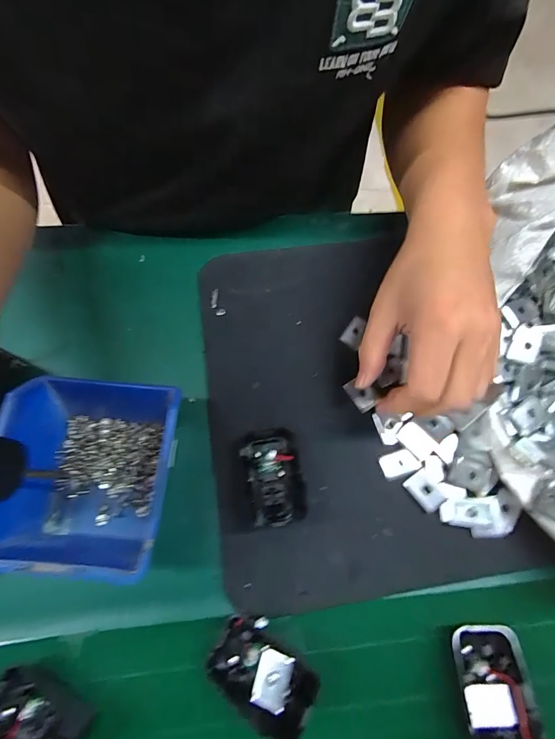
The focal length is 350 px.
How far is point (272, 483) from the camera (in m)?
0.257
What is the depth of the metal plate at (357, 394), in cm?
29.3
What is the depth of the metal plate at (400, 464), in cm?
27.6
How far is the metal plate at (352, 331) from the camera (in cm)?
31.2
